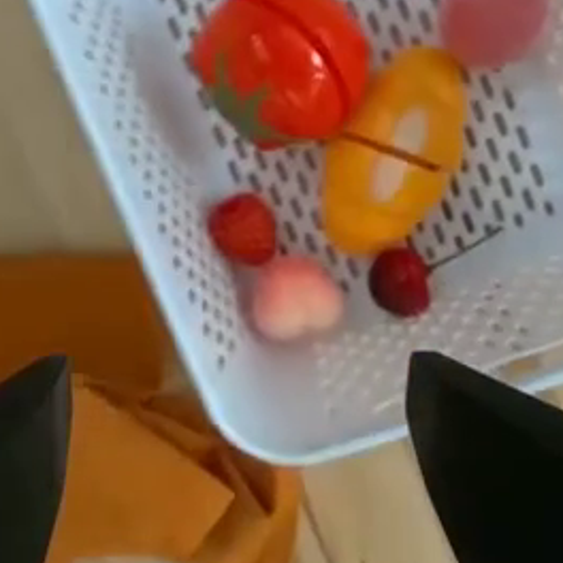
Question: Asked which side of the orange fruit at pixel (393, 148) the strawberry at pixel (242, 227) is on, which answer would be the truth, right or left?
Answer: Left.

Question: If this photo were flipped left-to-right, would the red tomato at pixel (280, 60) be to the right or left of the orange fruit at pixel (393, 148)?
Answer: Right.

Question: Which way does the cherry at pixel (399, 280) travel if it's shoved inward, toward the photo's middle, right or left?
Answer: Left.

